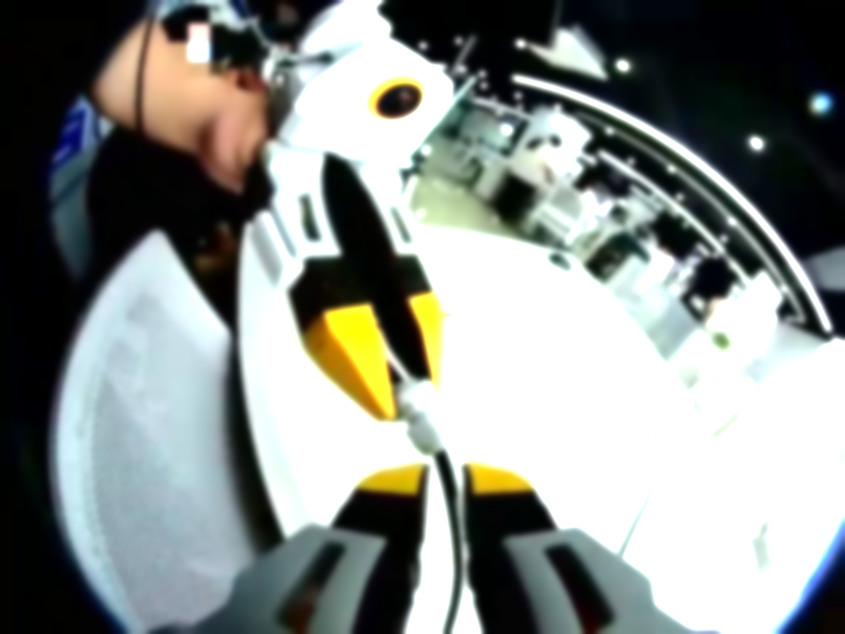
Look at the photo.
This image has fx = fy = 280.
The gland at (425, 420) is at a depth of 11 cm.
